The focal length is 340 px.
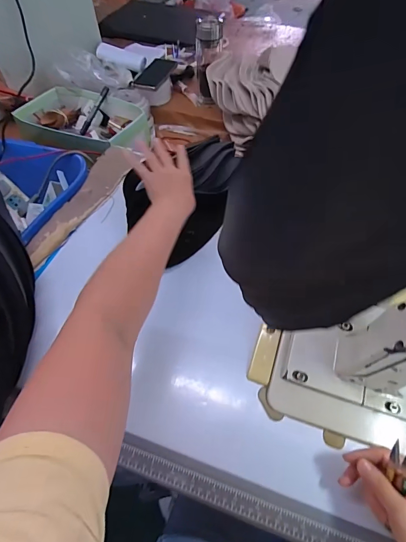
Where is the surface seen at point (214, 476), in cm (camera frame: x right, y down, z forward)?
(1.4, 23.4, 39.6)

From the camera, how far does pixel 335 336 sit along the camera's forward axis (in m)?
0.45

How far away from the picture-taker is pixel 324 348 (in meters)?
0.45

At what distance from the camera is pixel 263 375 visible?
454 mm

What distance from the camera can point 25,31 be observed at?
33.00 inches

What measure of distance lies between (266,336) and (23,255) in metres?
0.37

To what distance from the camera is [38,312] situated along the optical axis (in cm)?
49.5

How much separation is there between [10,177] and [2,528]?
791mm

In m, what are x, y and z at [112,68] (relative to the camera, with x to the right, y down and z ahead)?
(-0.256, -0.572, 0.956)

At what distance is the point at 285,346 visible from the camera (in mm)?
461

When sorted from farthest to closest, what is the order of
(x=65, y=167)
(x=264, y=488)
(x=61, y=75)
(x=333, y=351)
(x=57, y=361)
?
(x=61, y=75) → (x=65, y=167) → (x=333, y=351) → (x=264, y=488) → (x=57, y=361)

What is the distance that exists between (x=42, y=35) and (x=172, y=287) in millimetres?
765

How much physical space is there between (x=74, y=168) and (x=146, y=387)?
0.47 metres

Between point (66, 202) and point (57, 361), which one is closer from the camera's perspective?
point (57, 361)

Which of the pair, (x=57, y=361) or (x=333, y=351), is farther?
(x=333, y=351)

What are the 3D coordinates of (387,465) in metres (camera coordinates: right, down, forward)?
(0.188, 0.197, 0.350)

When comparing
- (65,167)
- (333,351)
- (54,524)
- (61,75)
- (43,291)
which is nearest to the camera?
(54,524)

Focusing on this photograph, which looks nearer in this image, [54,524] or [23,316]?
[54,524]

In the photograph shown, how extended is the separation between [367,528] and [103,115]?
37.60 inches

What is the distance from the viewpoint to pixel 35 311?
0.48 meters

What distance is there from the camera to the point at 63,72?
0.88 metres

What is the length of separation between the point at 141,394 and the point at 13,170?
62.4 cm

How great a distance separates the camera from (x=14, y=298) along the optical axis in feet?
1.46
